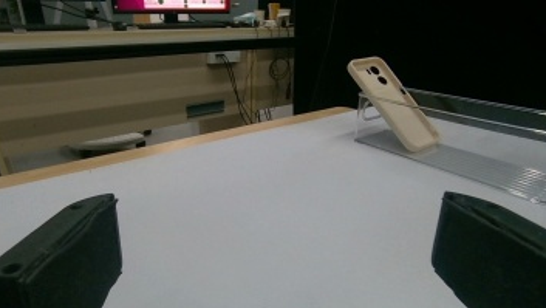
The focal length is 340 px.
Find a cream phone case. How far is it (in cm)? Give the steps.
Location: (413, 129)
Edges: (361, 59), (427, 147)
Size in pixels = sqrt((427 - 361)^2 + (147 - 59)^2) = 110 px
Actual size: about 17.1 cm
Distance = focal length * actual size / size in pixels = 340 * 17.1 / 110 = 52.9 cm
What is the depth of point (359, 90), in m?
1.470
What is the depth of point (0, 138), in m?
1.242
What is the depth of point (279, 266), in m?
0.261
